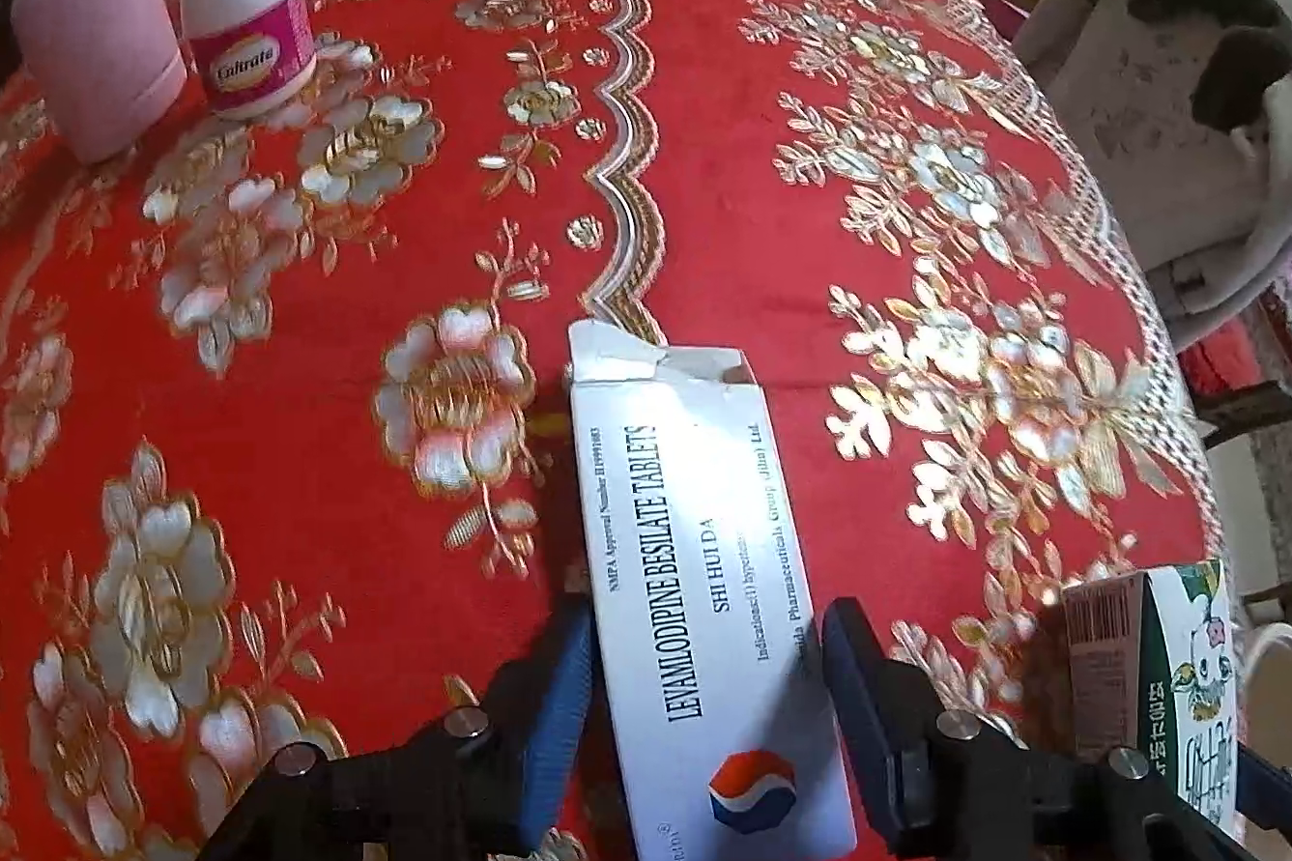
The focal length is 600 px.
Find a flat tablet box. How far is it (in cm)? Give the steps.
Pixel: (710, 611)
Edges: (595, 616), (805, 574)
Size in the image = √((805 - 595)² + (616 - 574)²) = 214 px
Actual size ≈ 4.4 cm
Depth = focal length × actual size / size in the image = 600 × 4.4 / 214 = 12.3 cm
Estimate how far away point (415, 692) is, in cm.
11.5
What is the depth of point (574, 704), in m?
0.10
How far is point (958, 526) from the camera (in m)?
0.16
